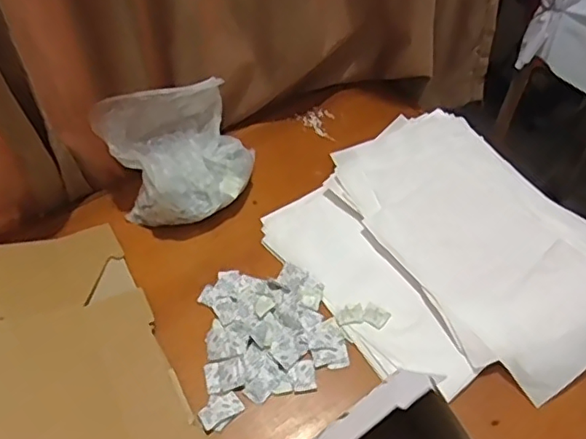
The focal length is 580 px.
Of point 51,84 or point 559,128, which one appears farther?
point 559,128

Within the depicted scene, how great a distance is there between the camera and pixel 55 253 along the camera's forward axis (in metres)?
0.82

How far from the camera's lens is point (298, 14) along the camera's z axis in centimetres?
88.8

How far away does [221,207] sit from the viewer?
88.0 centimetres

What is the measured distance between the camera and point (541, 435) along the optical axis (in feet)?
2.31

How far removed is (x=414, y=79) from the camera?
101.8cm

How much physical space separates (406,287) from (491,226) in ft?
0.53

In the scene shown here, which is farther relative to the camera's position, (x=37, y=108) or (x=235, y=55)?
(x=235, y=55)

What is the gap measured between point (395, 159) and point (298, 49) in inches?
9.53

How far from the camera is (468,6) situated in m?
1.06

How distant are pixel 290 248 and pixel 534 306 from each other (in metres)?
0.35

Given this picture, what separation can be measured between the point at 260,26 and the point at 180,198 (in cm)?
29.3

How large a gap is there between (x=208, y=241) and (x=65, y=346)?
249 mm

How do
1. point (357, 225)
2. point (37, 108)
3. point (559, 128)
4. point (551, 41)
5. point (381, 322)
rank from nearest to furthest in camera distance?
point (37, 108)
point (381, 322)
point (357, 225)
point (551, 41)
point (559, 128)

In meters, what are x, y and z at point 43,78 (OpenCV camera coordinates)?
(-0.315, -0.177, 0.736)

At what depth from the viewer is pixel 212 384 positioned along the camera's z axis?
74.2 centimetres

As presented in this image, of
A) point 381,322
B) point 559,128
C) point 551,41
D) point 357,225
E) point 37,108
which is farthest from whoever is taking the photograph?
point 559,128

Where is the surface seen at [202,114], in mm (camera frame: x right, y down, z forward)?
(-142, -166, 918)

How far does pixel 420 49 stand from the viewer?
3.153 ft

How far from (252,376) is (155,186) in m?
0.29

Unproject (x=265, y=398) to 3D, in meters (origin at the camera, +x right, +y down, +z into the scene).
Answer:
(-0.035, 0.225, 0.731)

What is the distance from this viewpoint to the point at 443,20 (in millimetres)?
1087
